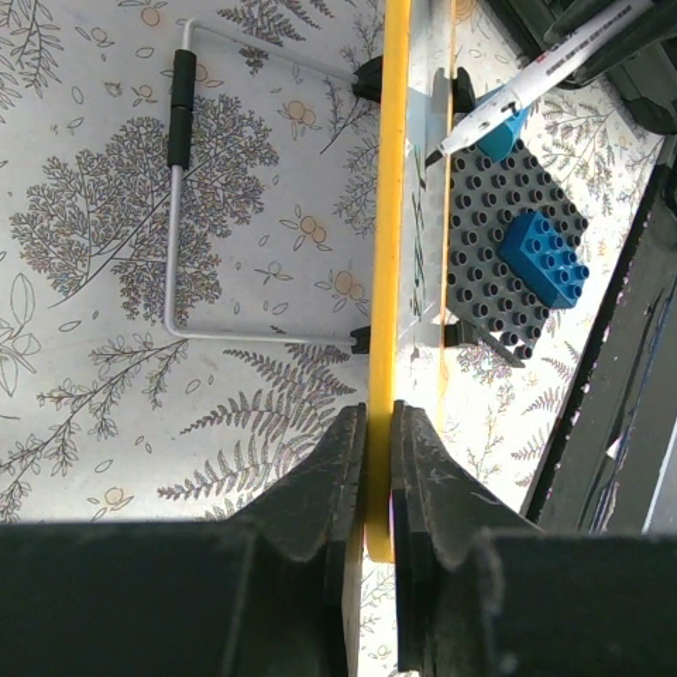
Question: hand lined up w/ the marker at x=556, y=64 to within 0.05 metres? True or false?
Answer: false

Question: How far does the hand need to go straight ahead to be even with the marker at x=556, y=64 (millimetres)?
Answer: 104 millimetres

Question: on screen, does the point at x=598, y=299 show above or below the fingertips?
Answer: above

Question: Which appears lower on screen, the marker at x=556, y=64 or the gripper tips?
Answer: the gripper tips

